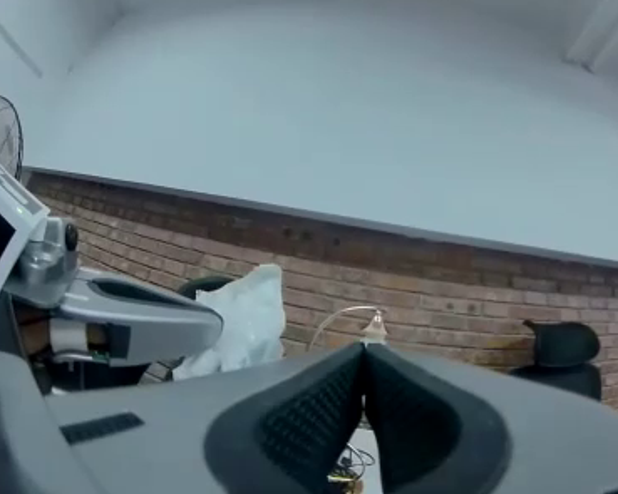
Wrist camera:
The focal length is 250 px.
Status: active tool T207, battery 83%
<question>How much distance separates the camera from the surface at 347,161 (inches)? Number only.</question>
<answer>33.5</answer>
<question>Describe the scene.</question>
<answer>A gripper with two dark, textured fingers is in the foreground, with a grey robot arm or gripper to the left. Behind them is a wall with brick below and a plain pale surface above. A crumpled white item, a thin curved lamp-like object and what looks like a black chair headrest are also in view.</answer>
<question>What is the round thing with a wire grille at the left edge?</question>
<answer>Part of a fan</answer>
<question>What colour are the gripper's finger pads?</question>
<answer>The gripper's finger pads are black.</answer>
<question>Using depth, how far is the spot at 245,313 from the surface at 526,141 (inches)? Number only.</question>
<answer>46.9</answer>
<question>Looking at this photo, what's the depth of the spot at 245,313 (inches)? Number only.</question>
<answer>7.7</answer>
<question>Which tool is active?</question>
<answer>Tool T207</answer>
